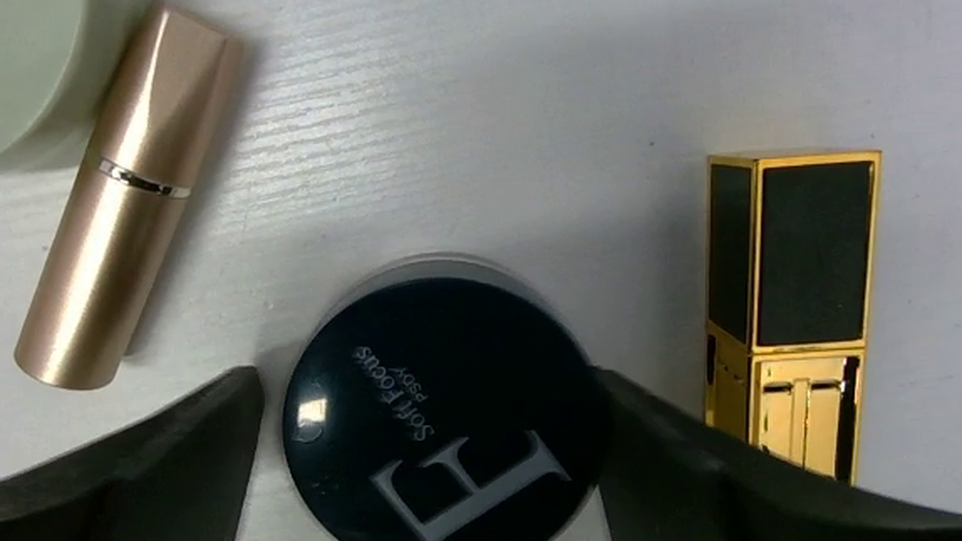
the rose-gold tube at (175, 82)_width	2.0 cm.
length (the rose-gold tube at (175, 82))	7.9 cm.
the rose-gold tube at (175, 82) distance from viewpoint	12.1 cm.
